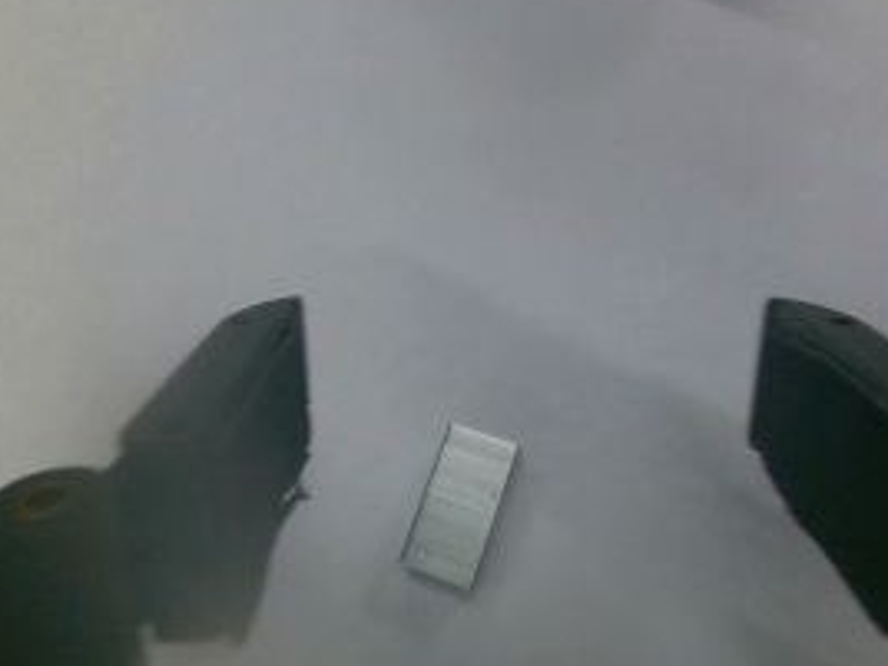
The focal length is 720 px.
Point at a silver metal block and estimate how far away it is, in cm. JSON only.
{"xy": [455, 521], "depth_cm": 12.4}
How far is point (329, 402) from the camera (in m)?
0.136
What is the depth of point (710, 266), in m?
0.136
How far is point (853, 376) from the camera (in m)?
0.076
